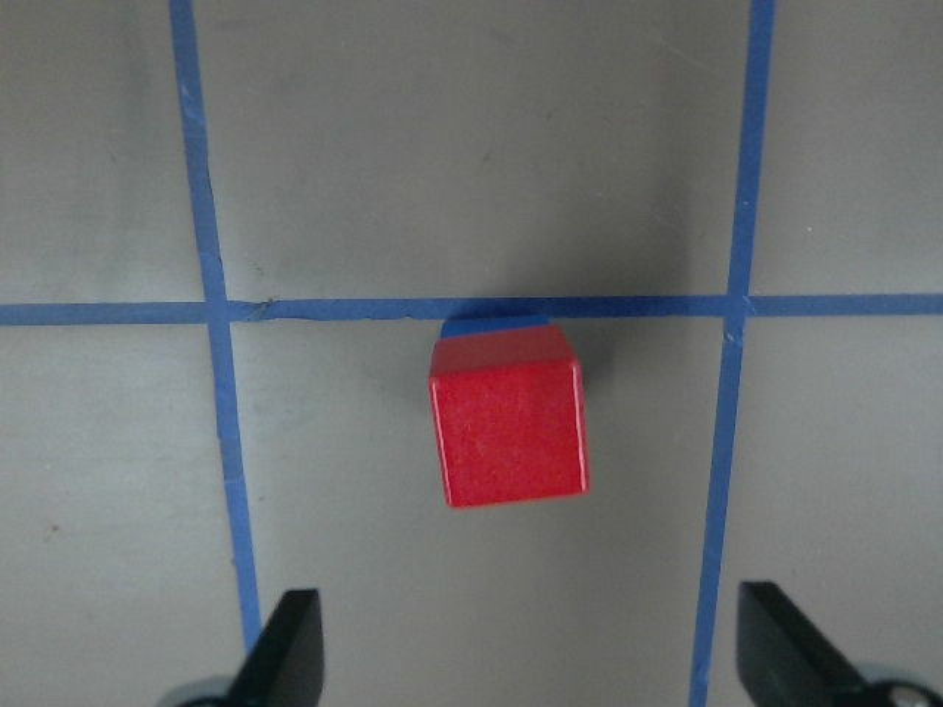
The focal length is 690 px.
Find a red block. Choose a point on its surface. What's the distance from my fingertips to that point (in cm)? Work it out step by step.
Where the fingertips would meet: at (524, 600), depth: about 16.0 cm
Red block: at (506, 389), depth: about 22.8 cm
Ahead = object depth - fingertip depth = 22.8 - 16.0 = 6.8 cm
Right of the fingertips: about -0.1 cm
Down from the fingertips: about -4.6 cm
Total distance = sqrt(ahead^2 + right^2 + down^2) = sqrt(6.8^2 + (-0.1)^2 + (-4.6)^2) = 8.2 cm
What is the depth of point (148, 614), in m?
0.355
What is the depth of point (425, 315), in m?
0.312
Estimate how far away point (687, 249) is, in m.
0.305
